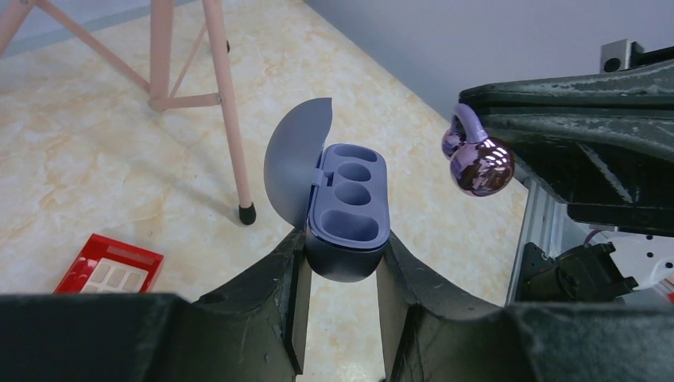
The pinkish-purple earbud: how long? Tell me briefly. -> Best guess, 23 mm.
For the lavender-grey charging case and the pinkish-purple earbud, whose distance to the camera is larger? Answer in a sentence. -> The more distant is the lavender-grey charging case.
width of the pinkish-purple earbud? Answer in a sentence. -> It's about 15 mm across.
